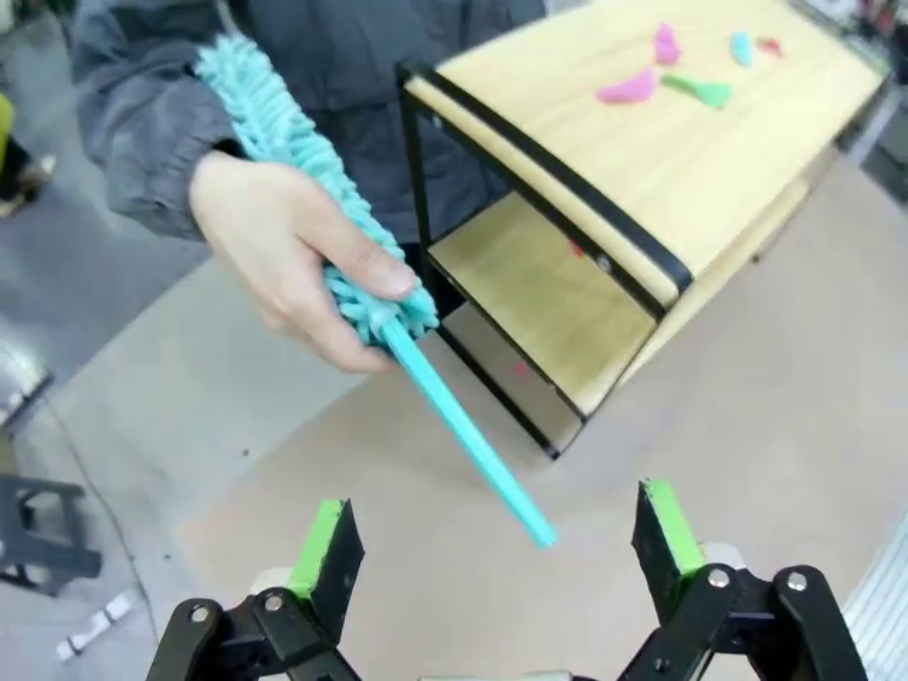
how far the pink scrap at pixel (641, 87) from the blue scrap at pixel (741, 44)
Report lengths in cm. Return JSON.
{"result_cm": 12.7}

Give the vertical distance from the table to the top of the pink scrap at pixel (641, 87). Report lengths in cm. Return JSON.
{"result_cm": 34.2}

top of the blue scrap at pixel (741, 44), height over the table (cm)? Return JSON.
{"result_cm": 34.5}

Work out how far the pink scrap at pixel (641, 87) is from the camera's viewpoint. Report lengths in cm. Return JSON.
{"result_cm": 28.0}

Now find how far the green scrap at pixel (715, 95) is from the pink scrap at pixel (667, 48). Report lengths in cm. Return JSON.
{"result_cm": 5.3}

